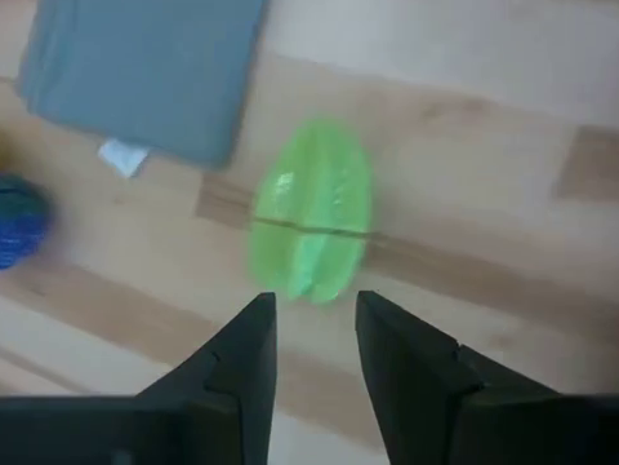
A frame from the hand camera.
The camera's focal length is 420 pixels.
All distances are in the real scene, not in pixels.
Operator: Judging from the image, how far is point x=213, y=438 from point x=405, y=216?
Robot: 16.6 centimetres
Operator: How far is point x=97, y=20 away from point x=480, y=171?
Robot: 19.6 centimetres
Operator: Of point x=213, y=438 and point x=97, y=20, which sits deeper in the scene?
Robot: point x=97, y=20
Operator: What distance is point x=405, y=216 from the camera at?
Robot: 19.7 centimetres
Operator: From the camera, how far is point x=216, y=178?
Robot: 21.3 centimetres
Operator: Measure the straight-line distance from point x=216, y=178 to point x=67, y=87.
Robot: 8.9 centimetres
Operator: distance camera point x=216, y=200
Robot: 21.5 centimetres
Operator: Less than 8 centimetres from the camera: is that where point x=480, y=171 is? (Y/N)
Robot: N
